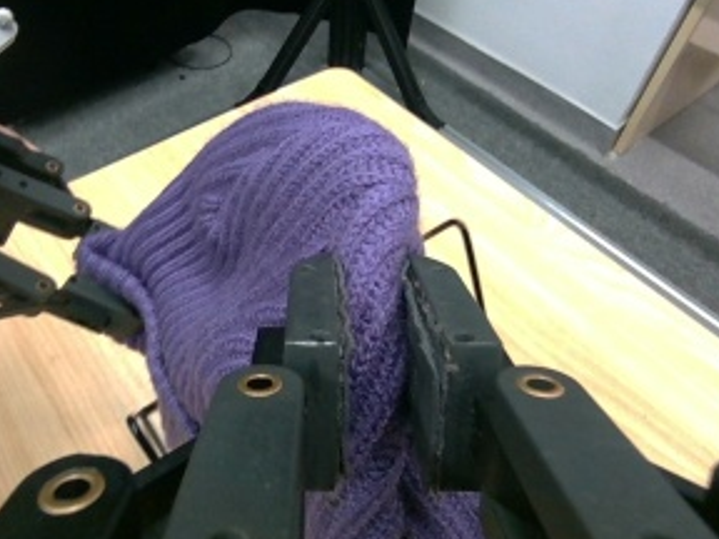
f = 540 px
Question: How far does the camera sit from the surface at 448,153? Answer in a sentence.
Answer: The surface at 448,153 sits about 532 millimetres away.

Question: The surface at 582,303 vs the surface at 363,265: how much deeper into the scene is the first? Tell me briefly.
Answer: Something like 332 millimetres.

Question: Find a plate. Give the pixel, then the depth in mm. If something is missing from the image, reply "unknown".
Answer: unknown

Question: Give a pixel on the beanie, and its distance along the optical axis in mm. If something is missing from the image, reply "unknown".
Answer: 295,200, 133 millimetres

